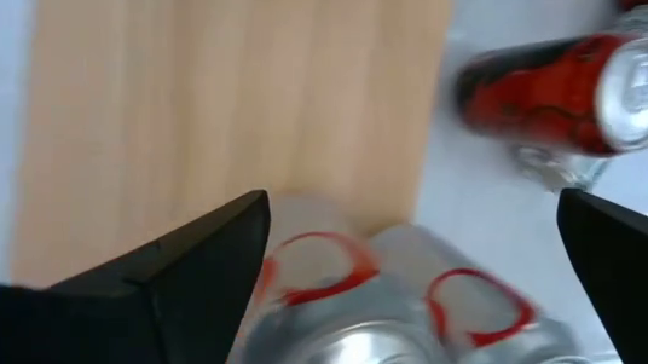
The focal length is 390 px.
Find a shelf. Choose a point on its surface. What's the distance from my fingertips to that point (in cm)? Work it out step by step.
Where the fingertips would meet: pixel (416, 214), depth ≈ 10.9 cm
Shelf: pixel (235, 75), depth ≈ 19.4 cm
Ahead = object depth - fingertip depth = 19.4 - 10.9 = 8.5 cm
Right of the fingertips ≈ -8.1 cm
Down from the fingertips ≈ -5.4 cm
Straight-line distance = sqrt(ahead^2 + right^2 + down^2) = sqrt(8.5^2 + (-8.1)^2 + (-5.4)^2) = 12.9 cm
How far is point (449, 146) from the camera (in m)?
0.29
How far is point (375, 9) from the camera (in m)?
0.21
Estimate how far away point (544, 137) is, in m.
0.22
